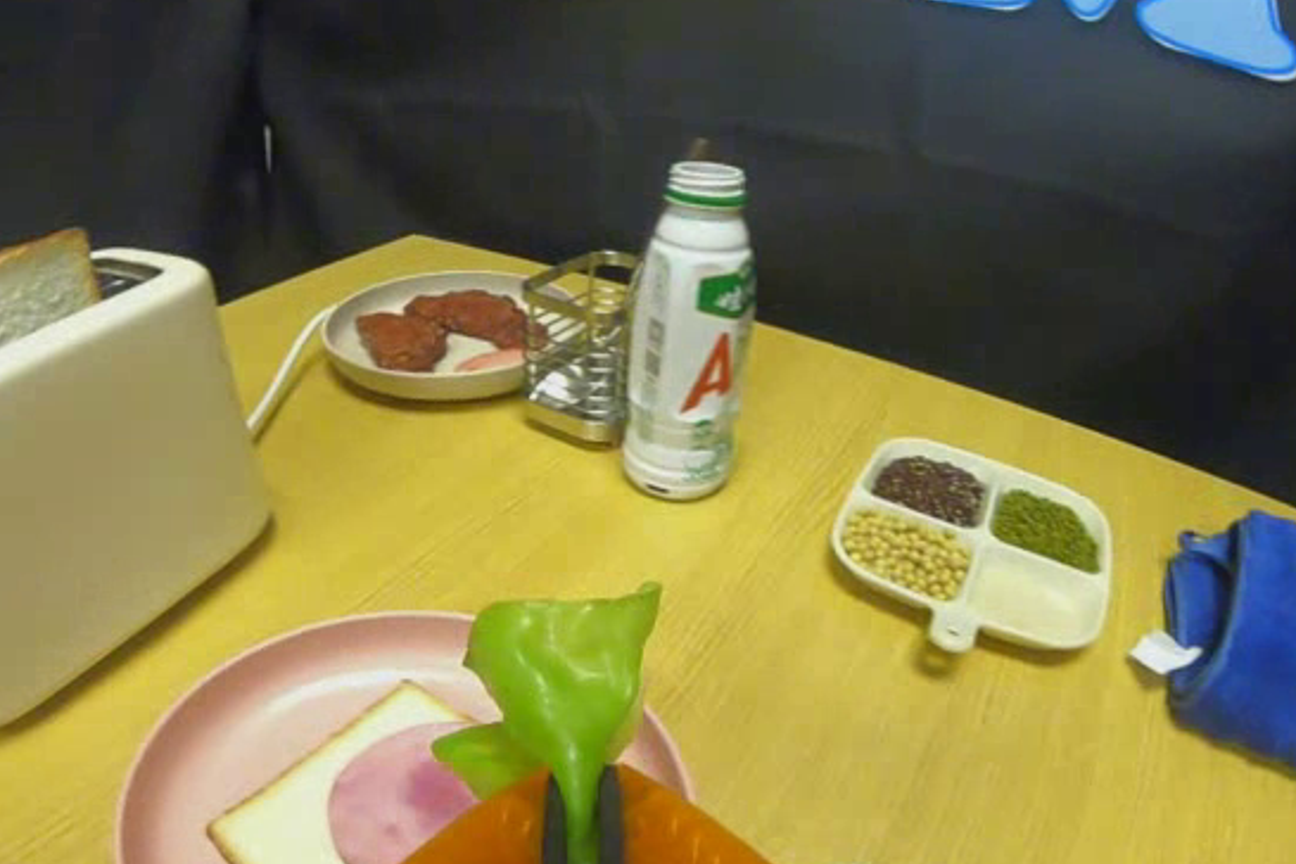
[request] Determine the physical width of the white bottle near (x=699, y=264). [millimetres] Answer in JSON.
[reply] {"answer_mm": 61}
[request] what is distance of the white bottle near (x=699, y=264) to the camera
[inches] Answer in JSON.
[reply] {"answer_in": 14.2}
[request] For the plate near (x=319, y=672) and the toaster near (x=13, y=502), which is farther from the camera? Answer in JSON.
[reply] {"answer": "plate"}
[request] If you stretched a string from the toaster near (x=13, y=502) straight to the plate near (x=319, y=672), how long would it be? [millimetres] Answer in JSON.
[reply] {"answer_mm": 156}
